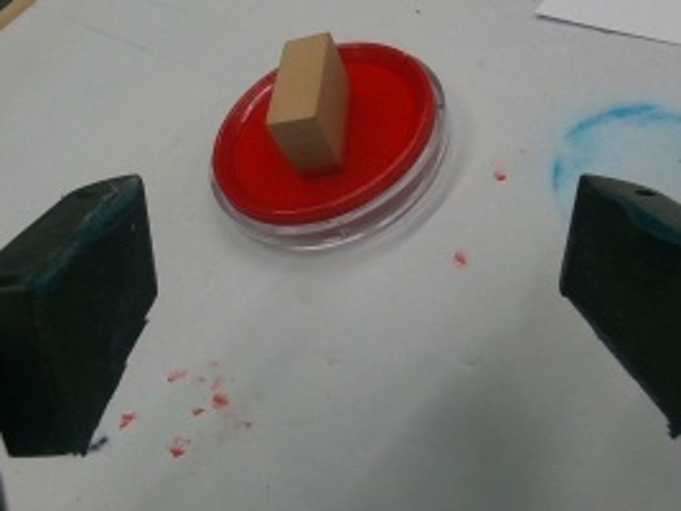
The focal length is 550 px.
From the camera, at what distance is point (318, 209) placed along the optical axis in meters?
0.159

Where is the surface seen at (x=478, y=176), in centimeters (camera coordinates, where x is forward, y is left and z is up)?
(16.5, -4.1, 2.4)

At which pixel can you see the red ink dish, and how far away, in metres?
(390, 161), 0.159 metres

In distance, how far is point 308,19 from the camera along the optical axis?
239 millimetres

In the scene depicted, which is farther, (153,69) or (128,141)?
(153,69)

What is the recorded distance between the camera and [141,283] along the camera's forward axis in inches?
3.84

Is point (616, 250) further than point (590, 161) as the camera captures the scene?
No

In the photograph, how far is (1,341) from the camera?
6.7cm

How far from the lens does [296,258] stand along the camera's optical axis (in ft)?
0.561

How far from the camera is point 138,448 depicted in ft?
0.504

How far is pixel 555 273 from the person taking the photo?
0.462 ft

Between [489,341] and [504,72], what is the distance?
0.096 m

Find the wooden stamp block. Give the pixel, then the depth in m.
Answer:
[308,102], 0.149 m

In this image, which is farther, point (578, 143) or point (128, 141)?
point (128, 141)

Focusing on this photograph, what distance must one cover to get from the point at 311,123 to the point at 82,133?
154 mm

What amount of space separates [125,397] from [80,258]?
102mm

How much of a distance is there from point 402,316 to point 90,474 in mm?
98

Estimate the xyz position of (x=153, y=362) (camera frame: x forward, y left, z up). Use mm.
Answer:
(168, 57, -33)

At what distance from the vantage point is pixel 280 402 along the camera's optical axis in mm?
147
